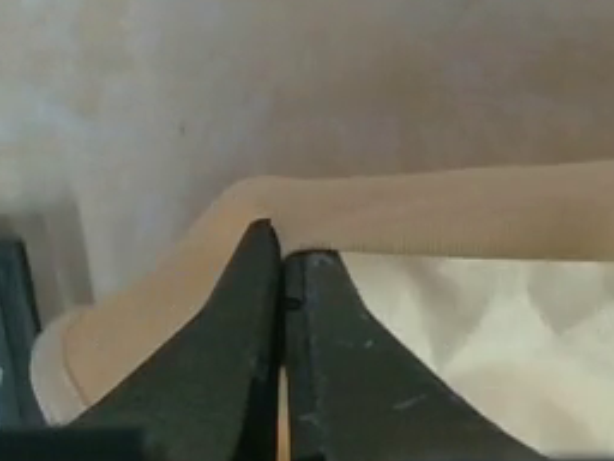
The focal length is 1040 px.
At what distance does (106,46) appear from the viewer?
262 millimetres

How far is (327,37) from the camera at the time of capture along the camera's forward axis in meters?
0.258

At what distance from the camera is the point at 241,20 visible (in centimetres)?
25.9

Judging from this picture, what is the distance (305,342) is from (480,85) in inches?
6.70

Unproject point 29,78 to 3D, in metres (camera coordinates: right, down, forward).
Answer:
(-0.072, -0.040, 0.265)

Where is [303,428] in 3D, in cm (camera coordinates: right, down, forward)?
(0.0, 1.5, 8.3)

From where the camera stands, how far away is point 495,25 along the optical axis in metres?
0.255

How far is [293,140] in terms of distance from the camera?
0.868 ft

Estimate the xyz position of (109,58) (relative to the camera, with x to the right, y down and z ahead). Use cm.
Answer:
(-5.1, -4.4, 26.3)

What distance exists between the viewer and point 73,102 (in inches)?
10.45

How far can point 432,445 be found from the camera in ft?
0.266

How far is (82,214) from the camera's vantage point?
272 mm

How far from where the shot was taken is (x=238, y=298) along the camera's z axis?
11.3cm
